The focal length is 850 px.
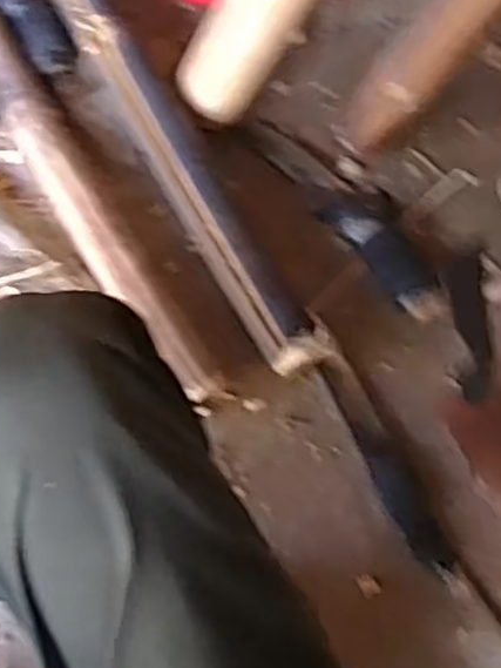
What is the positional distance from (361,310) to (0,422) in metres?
0.538

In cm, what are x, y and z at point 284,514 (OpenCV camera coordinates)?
(2.7, 15.9, 77.0)

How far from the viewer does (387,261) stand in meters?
0.824

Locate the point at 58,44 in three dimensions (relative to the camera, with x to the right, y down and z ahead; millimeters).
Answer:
(-195, -294, 826)

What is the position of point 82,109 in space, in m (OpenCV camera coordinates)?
(-0.170, -0.226, 0.829)

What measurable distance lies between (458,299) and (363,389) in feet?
0.423

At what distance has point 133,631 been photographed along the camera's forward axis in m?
0.375

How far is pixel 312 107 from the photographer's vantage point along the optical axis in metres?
0.891

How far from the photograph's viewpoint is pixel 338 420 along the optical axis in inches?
31.09

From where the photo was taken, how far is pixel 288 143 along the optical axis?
33.47 inches

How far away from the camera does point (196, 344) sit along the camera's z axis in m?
0.767

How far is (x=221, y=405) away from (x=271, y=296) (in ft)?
0.364

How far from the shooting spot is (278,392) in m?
0.790

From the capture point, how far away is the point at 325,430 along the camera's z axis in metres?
0.786

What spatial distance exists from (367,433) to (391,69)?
328 millimetres

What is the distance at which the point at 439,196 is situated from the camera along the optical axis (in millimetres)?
850
